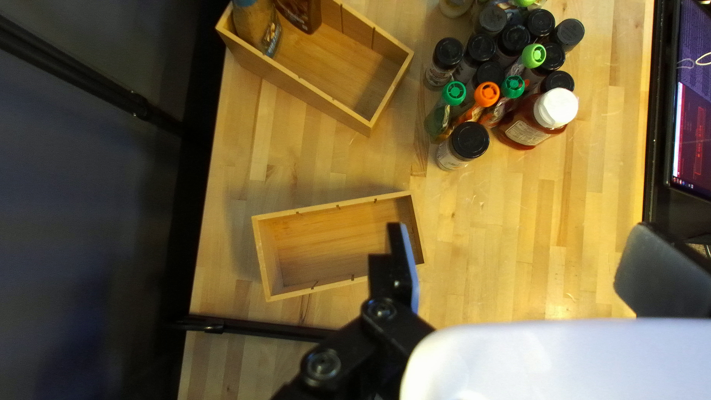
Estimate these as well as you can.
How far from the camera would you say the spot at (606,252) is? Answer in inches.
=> About 26.6 in
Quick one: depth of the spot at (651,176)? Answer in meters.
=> About 0.681 m
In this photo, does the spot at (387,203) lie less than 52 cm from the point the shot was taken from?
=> Nope
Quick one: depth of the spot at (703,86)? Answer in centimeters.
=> About 73.2 cm
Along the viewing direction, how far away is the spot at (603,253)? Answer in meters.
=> About 0.674 m
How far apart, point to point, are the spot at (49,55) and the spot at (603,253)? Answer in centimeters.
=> About 90.1 cm
